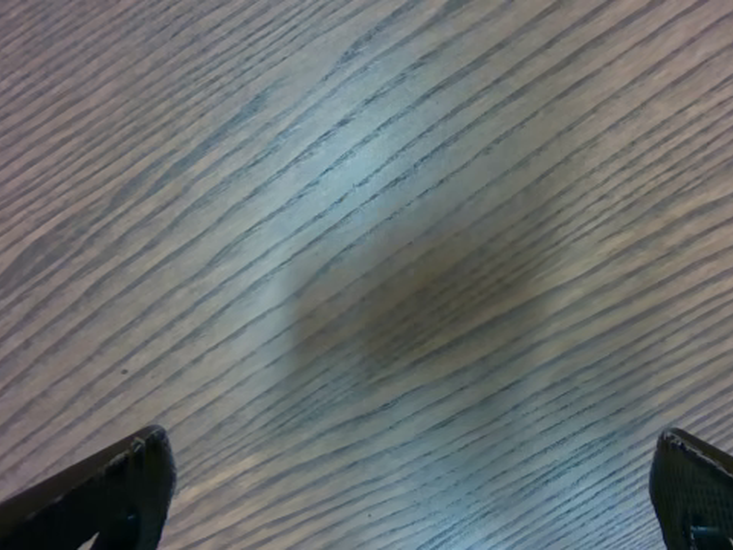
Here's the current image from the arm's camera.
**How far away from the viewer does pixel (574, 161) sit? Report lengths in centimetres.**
I'd say 18.6 centimetres.

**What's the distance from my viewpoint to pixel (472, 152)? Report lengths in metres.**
Pixel (472, 152) sits about 0.190 metres away.

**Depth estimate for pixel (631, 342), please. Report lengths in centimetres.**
I'd estimate 19.2 centimetres.

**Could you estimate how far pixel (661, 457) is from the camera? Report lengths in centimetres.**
Depth: 8.7 centimetres.

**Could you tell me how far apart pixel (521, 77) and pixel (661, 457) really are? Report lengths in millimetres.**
It comes to 147 millimetres.

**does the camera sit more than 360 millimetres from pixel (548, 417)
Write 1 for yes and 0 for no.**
0

